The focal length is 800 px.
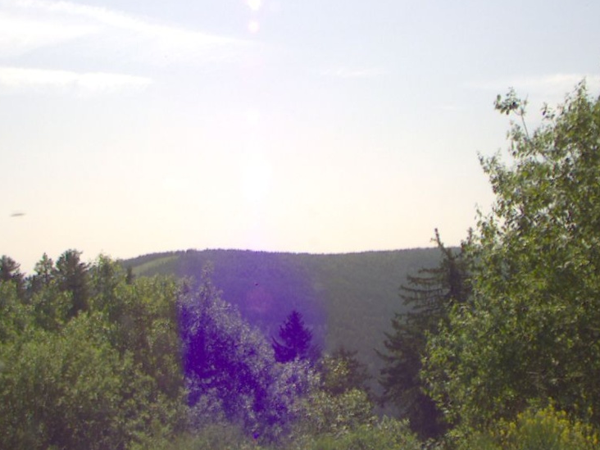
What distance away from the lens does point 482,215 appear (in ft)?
42.3

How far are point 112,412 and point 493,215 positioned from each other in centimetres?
754

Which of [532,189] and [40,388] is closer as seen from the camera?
[532,189]

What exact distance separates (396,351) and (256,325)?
40565mm

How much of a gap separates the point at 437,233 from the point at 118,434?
48.5 meters

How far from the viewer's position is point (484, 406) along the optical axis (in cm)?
1319

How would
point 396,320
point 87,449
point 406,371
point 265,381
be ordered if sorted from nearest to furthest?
point 87,449
point 265,381
point 406,371
point 396,320

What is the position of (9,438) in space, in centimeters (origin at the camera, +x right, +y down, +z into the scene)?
(-535, 378, 1419)

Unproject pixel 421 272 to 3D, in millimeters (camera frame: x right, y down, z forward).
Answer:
(9187, 3603, 62158)

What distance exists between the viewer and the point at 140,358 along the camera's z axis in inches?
723

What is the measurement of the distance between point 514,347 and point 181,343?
9.10m

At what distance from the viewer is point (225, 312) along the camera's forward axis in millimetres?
19328

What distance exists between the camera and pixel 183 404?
15626 millimetres

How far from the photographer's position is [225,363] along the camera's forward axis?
742 inches

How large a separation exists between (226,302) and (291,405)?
9.90 feet

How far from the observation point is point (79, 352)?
16.8 meters

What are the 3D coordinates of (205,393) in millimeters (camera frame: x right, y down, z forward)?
(-2179, 3739, 18164)

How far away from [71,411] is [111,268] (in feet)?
15.5

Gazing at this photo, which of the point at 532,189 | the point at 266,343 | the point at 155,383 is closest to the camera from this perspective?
the point at 532,189

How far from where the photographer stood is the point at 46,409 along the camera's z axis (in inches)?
590

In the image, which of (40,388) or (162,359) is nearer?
(40,388)

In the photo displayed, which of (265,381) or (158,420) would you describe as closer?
(158,420)

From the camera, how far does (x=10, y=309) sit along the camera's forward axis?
74.3 feet
